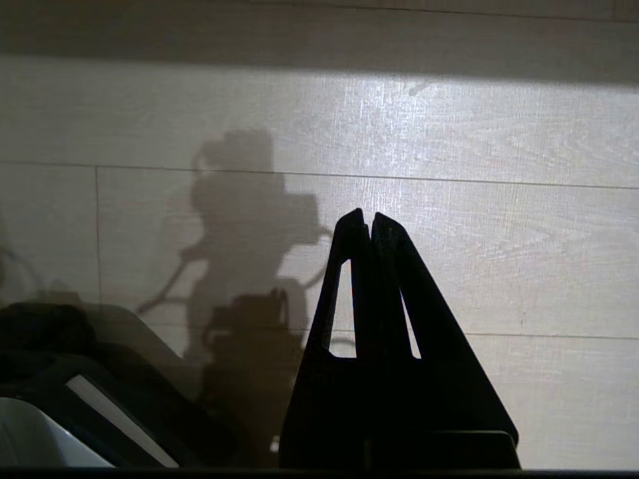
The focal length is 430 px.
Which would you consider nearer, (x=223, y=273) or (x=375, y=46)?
(x=375, y=46)

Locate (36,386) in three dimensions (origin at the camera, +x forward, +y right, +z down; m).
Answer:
(0.325, -0.210, 0.109)

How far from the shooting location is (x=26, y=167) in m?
0.540

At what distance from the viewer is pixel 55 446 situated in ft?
1.038

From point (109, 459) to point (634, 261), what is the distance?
0.624m

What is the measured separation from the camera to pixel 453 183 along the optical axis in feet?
1.740

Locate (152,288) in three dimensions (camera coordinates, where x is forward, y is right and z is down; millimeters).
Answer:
(559, -214, 63)

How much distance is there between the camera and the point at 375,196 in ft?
1.757

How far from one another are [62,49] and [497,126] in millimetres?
532

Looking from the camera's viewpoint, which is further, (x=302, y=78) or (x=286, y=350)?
(x=286, y=350)

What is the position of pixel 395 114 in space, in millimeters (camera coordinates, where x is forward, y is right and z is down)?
(521, 93, -153)

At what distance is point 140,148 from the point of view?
53.5 cm

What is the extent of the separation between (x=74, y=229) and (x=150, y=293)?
0.122 meters

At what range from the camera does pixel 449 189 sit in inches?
20.92

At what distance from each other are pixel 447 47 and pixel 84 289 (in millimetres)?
544

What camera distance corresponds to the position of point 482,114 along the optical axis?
0.518 metres

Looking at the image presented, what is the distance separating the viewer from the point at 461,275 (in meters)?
0.547

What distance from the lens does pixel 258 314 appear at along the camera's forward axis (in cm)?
56.1

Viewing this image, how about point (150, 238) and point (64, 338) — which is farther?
point (150, 238)

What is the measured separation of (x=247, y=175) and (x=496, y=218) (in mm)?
317

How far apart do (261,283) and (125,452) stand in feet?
0.846
